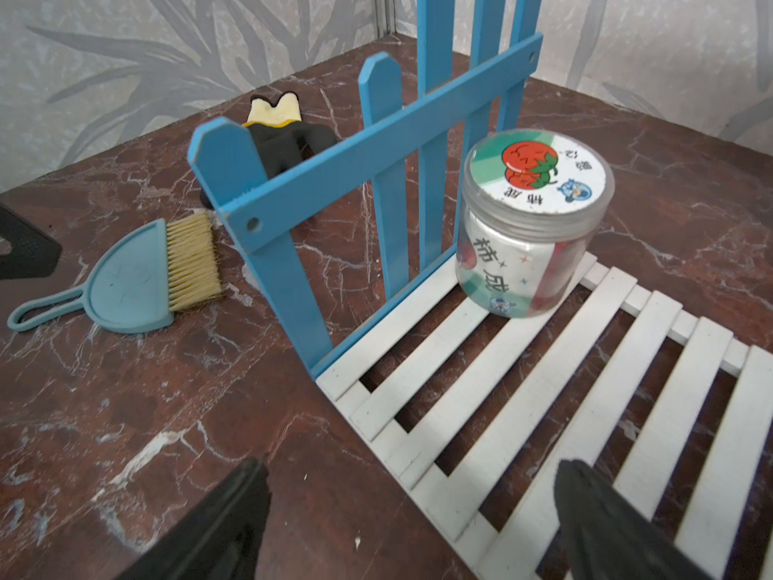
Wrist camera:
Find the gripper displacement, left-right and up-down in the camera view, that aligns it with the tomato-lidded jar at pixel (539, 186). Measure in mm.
69 millimetres right; 45 millimetres up
